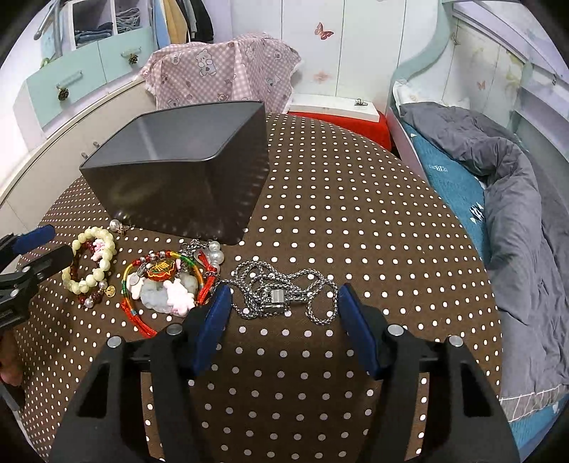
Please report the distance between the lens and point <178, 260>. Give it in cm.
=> 12.7 centimeters
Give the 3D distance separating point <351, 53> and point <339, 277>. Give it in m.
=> 1.552 meters
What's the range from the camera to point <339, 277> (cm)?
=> 13.1 centimeters
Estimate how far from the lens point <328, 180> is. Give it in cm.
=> 19.1 centimeters
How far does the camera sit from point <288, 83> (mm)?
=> 1091 millimeters
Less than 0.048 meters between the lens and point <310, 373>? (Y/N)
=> N
